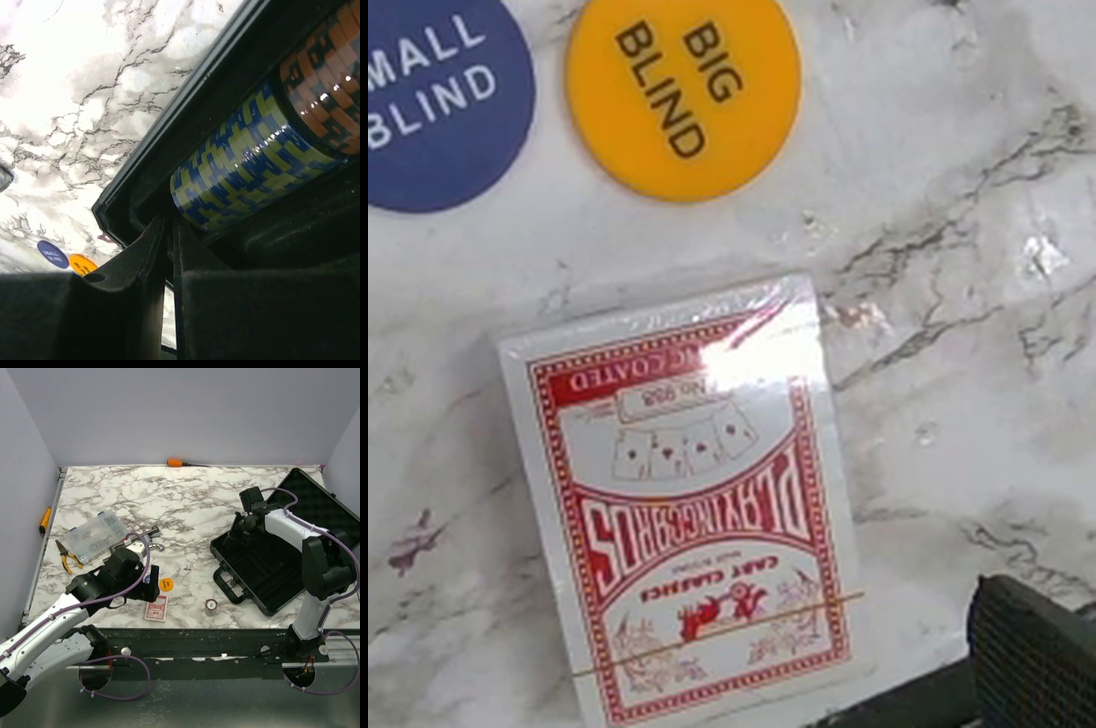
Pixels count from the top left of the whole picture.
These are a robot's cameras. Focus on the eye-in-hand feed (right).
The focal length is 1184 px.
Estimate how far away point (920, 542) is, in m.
0.277
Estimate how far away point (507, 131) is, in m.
0.233
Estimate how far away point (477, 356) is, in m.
0.243
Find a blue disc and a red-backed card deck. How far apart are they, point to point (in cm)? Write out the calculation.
Blue disc: at (408, 82), depth ≈ 22.6 cm
Red-backed card deck: at (673, 506), depth ≈ 24.1 cm
Difference in the image plane ≈ 9.7 cm
Depth difference = 24.1 - 22.6 = 1.5 cm
Straight-line distance = √(difference in the image plane² + depth difference²) = √(9.7² + 1.5²) = 9.8 cm
